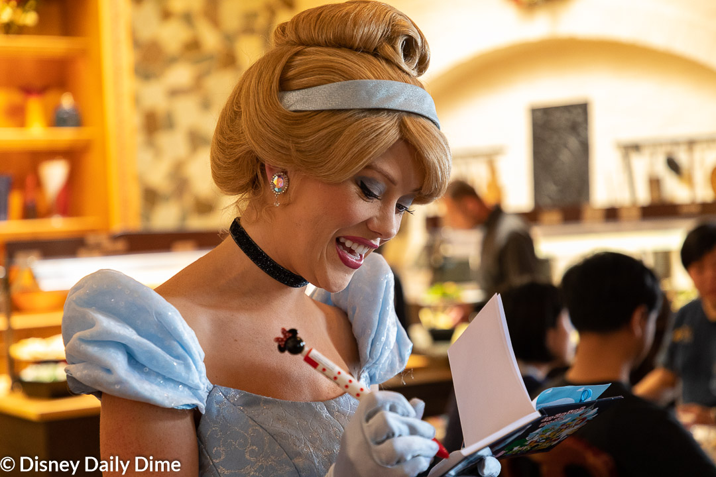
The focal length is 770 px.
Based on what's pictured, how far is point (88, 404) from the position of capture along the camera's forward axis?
8.73 feet

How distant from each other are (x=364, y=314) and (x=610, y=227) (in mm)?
3234

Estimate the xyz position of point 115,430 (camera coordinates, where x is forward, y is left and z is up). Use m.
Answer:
(0.94, 0.30, -0.24)

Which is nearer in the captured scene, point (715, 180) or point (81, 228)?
point (715, 180)

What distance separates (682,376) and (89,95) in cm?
370

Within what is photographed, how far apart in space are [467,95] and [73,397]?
12.8 feet

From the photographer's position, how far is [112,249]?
301 cm

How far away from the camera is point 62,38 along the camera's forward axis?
184 inches

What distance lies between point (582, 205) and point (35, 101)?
3390mm

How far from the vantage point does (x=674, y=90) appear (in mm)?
4961

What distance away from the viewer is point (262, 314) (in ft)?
3.69

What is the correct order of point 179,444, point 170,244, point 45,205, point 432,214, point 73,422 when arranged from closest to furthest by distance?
point 179,444 → point 73,422 → point 170,244 → point 45,205 → point 432,214

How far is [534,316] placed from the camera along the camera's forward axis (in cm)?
233

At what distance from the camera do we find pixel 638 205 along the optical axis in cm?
407

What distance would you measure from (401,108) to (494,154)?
15.8 ft

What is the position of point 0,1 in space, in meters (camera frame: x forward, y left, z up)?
(3.53, 1.63, 1.08)

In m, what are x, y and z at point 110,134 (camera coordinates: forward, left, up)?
(4.74, 1.52, 0.64)

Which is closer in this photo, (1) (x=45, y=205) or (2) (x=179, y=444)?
(2) (x=179, y=444)

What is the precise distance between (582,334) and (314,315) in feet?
3.08

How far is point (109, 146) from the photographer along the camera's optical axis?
473 cm

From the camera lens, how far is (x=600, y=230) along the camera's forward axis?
4270 mm

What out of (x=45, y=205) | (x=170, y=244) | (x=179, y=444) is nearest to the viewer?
(x=179, y=444)

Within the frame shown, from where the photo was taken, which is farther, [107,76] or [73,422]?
[107,76]
